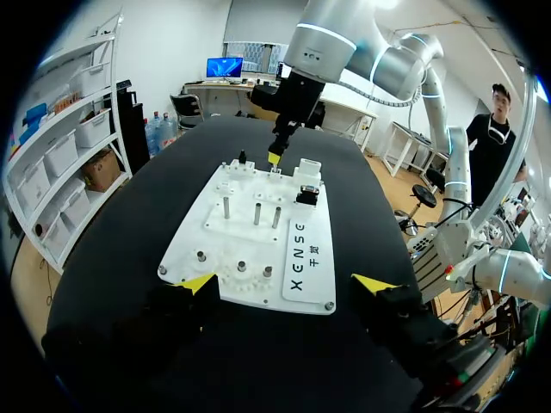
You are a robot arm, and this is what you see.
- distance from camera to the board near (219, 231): 270 mm
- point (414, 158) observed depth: 2880 mm
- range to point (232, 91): 2597 mm
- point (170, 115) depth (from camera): 1738 mm
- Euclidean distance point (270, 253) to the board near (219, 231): 87 mm
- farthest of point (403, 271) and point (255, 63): point (255, 63)
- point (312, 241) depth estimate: 294 mm
